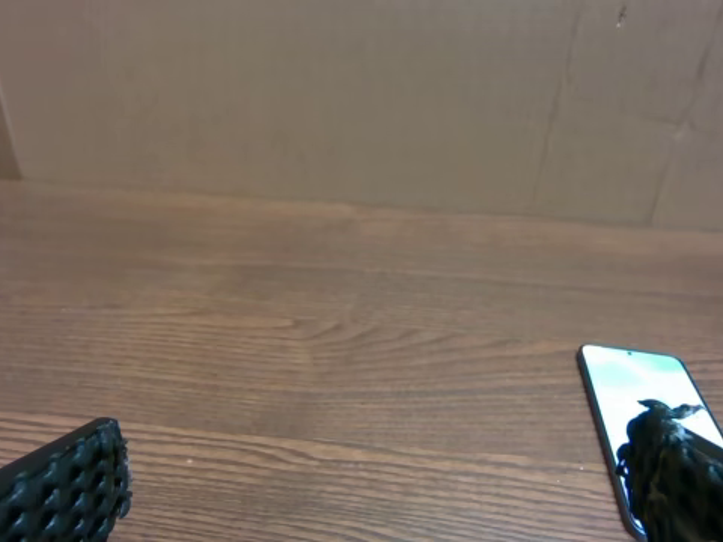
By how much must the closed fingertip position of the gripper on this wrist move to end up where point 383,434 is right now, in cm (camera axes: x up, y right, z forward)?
(-6.8, 1.4, 21.1)

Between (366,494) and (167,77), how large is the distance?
513mm

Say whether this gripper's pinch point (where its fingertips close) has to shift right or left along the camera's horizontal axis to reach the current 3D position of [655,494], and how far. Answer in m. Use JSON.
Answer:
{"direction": "right", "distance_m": 0.048}

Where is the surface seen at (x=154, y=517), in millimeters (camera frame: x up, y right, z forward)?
(-128, -108, 253)

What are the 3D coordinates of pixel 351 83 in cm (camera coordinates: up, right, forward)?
(21.2, -1.1, 55.4)

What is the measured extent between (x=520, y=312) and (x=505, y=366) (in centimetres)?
7.8

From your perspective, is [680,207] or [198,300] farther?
[680,207]

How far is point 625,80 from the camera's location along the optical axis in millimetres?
530

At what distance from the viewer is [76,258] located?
18.78 inches

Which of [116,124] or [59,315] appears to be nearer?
[59,315]

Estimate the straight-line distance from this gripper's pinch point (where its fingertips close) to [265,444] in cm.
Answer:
22.0

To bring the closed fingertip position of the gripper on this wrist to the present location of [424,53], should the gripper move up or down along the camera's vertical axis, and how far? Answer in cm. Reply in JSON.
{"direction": "up", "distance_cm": 27.1}

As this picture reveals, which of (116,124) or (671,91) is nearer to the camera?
(671,91)

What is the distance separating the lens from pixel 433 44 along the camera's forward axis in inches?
20.79

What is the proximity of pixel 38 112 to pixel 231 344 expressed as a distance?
1.483 ft

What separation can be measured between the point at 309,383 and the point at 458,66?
1.271ft

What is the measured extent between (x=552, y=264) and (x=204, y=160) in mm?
430

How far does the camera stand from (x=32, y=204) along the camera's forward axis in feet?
1.919

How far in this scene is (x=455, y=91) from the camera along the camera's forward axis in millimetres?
550

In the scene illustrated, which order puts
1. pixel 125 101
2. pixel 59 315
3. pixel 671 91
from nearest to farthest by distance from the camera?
pixel 59 315, pixel 671 91, pixel 125 101

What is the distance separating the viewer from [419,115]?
566 millimetres

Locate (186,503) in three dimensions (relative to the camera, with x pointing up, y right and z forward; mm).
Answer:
(-125, -94, 261)

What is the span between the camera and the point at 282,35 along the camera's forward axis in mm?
535

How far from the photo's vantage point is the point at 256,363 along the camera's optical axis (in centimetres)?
35.8

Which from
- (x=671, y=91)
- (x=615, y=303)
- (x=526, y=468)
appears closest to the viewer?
(x=526, y=468)

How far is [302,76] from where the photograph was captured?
1.821 feet

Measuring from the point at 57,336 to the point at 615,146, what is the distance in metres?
0.595
